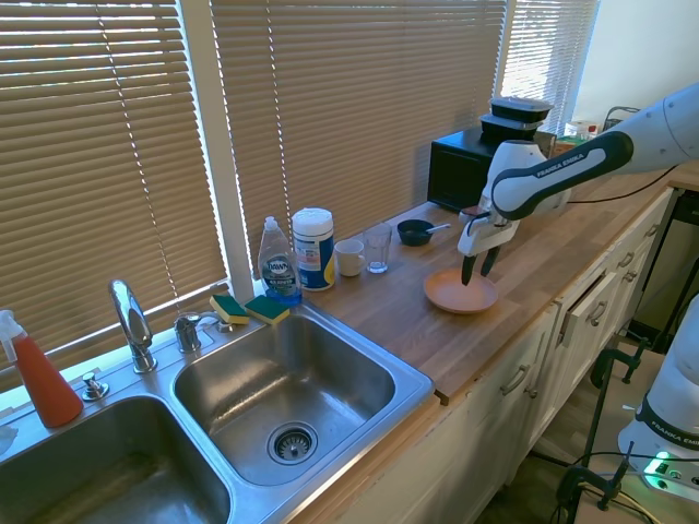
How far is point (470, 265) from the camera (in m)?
1.029
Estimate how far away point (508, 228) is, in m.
1.054
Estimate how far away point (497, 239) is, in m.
1.039
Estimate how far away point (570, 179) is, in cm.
75.1
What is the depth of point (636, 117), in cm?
70.2
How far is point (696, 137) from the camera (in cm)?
64.2
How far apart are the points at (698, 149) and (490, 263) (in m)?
0.505
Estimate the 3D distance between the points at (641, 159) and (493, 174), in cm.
29.4
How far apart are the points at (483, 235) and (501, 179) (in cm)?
17.6
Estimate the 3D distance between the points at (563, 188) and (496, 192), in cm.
12.1
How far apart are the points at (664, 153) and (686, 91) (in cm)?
9.1
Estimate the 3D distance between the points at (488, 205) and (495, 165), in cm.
8.8
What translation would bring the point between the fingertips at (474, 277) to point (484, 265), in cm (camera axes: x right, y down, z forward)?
3.0, -3.0, 1.7
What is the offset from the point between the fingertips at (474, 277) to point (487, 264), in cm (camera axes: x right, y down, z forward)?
3.6, -3.3, 0.9
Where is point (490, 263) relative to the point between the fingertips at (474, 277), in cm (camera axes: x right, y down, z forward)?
4.1, -3.6, 0.1
